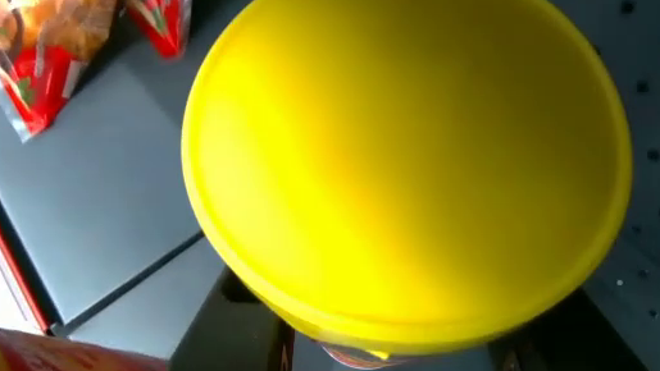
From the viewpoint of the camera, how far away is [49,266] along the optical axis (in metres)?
0.30

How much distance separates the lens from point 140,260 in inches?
11.78

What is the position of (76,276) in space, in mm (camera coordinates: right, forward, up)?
(-171, 294, -62)

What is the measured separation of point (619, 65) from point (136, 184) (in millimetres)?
316

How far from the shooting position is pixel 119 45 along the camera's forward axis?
396mm

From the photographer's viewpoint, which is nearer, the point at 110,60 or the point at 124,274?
the point at 124,274

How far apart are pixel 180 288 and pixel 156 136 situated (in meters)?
0.13

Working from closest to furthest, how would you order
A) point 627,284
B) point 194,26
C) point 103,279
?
point 627,284 < point 103,279 < point 194,26

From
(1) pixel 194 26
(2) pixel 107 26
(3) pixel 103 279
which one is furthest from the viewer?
(1) pixel 194 26

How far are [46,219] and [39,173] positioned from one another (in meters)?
0.04

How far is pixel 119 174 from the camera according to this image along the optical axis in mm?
333

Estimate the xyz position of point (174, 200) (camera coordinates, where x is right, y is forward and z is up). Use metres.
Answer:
(-0.114, 0.321, -0.011)

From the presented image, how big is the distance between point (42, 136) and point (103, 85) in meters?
0.06

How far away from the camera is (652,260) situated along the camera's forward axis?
0.759ft

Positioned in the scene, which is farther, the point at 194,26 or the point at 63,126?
the point at 194,26

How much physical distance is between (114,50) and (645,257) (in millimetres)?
439

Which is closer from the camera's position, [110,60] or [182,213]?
[182,213]

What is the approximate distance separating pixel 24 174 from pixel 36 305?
0.11 meters

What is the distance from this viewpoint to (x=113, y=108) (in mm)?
363

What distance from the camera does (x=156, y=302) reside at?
28.5 centimetres

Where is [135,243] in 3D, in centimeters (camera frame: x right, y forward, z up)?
(-13.7, 30.6, -4.1)

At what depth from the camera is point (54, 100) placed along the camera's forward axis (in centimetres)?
34.6

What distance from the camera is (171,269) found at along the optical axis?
0.30m
